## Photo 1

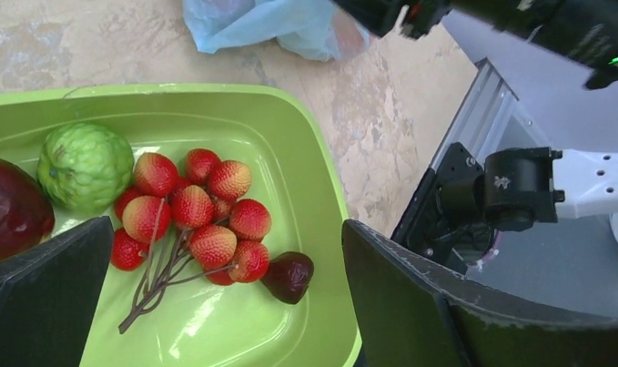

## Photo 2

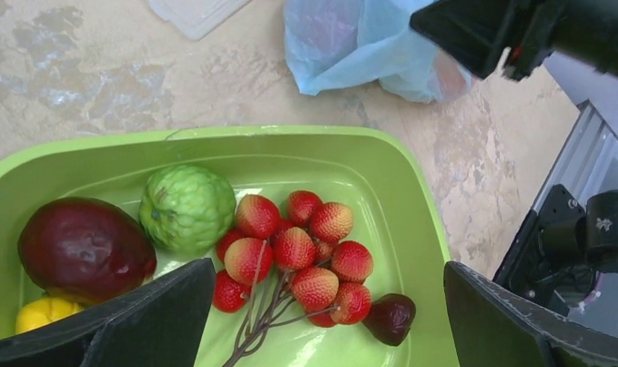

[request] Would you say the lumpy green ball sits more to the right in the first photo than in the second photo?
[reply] no
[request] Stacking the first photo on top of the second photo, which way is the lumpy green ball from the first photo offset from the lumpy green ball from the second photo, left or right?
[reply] left
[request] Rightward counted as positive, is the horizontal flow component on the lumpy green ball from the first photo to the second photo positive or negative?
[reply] positive
